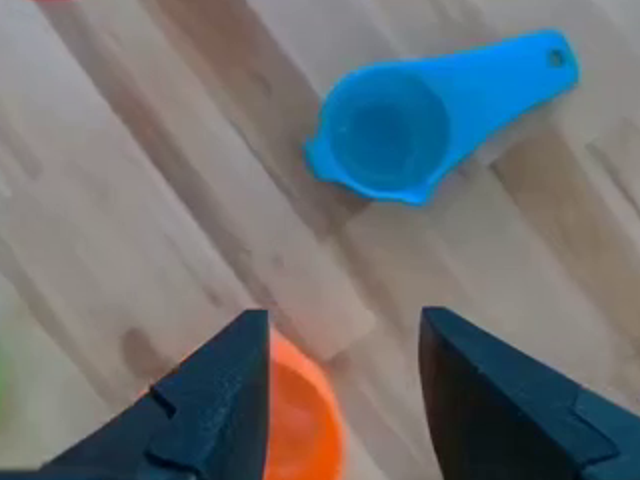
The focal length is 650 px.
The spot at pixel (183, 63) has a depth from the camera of thirty-three centimetres.
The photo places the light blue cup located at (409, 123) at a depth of thirty-two centimetres.
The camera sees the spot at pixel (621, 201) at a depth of thirty-two centimetres.
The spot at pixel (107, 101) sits thirty-three centimetres from the camera.
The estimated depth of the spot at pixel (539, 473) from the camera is seven centimetres.
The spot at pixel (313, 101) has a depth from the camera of thirty-three centimetres.
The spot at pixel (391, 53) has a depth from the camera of thirty-two centimetres.
